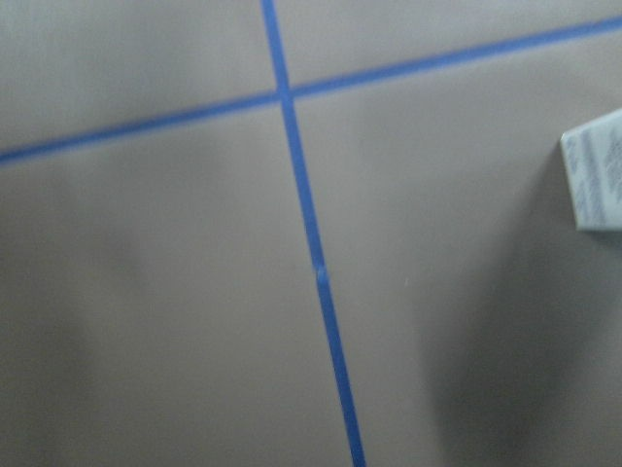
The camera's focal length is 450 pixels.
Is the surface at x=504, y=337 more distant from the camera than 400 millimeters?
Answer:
nope
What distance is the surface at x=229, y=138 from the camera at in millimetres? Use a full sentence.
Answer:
The camera is separated from the surface at x=229, y=138 by 341 millimeters.
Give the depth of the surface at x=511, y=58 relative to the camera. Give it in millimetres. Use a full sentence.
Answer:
The distance from the camera to the surface at x=511, y=58 comes out to 333 millimeters.
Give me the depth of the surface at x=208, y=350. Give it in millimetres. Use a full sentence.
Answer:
The surface at x=208, y=350 lies at roughly 345 millimeters from the camera.
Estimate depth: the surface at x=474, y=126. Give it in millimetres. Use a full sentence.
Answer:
The surface at x=474, y=126 is at a depth of 335 millimeters.
